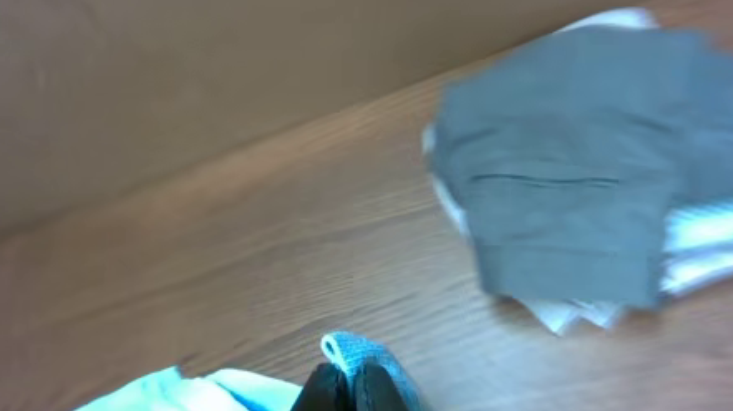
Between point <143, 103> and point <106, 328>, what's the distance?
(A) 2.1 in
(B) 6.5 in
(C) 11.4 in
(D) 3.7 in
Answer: C
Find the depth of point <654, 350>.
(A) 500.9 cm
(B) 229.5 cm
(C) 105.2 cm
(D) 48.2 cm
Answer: D
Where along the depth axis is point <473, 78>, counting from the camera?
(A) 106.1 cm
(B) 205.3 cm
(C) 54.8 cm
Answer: C
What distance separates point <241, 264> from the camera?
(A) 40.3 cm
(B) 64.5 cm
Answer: B
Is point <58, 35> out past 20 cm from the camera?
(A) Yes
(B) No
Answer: A
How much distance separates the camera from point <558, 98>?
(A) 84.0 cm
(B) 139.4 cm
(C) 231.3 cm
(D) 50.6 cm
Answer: D
